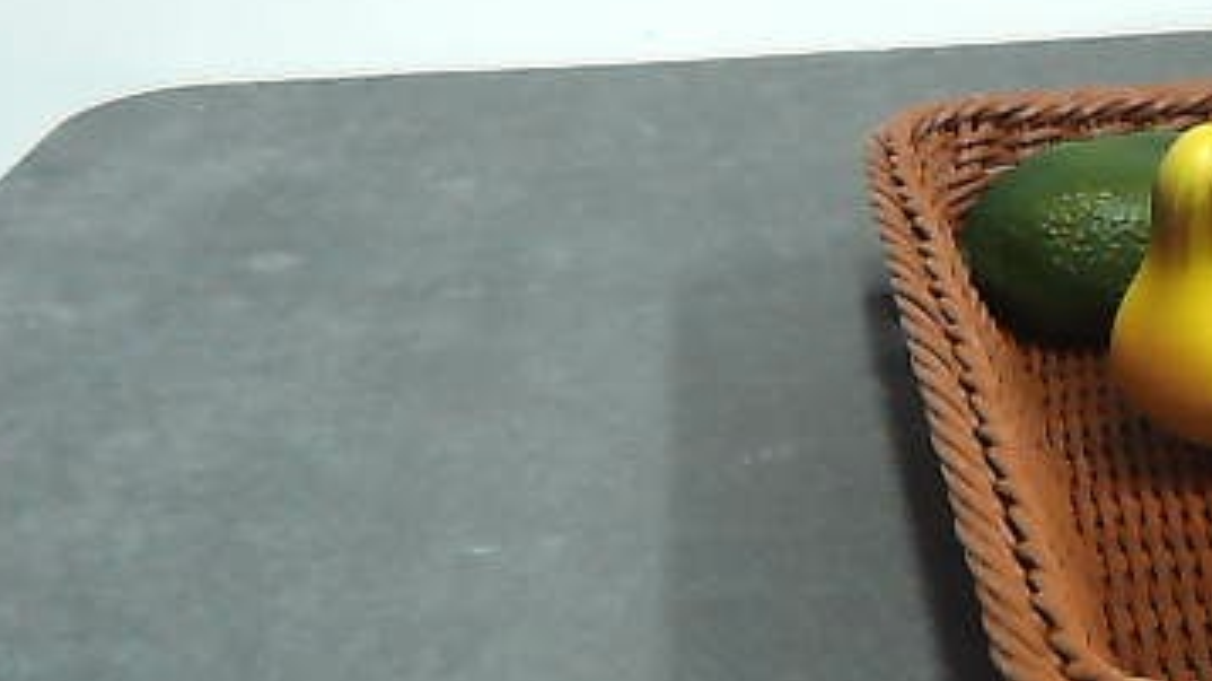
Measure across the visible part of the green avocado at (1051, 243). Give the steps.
Real size ≈ 5.3 cm
Edge pixels: (1026, 332), (1081, 140)
Size in the image = √((1081 − 1026)² + (332 − 140)²) = 200 px
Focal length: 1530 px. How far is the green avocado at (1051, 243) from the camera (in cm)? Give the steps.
Distance = focal length × real size / size in the image = 1530 × 5.3 / 200 = 40.5 cm
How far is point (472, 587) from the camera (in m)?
0.360
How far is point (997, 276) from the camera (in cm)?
41.6
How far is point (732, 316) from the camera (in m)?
0.475
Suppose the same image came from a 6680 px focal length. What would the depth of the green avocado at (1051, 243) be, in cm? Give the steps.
Distance = focal length × real size / size in the image = 6680 × 5.3 / 200 = 177.0 cm
